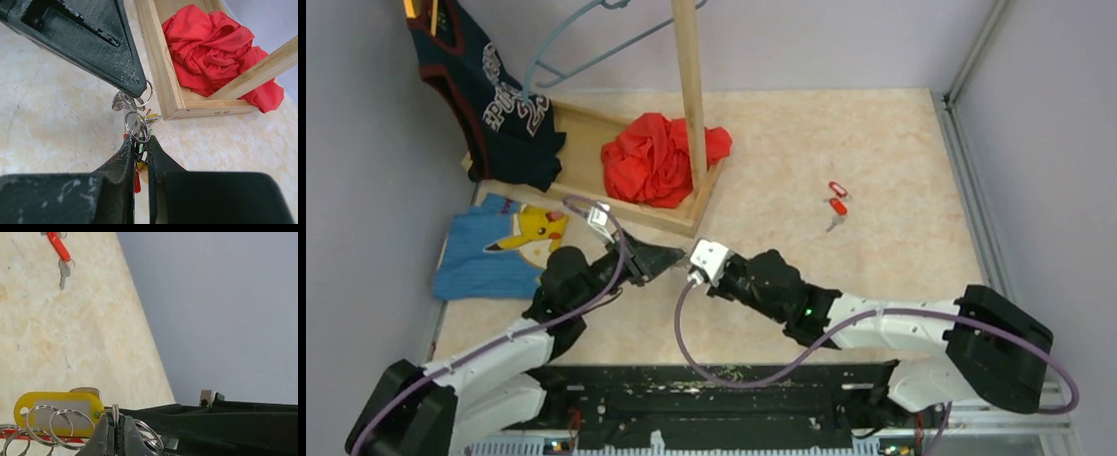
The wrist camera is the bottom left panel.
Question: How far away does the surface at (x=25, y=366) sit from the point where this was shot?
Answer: 351 mm

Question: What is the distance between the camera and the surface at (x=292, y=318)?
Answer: 738 mm

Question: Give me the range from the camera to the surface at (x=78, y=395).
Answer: 160 mm

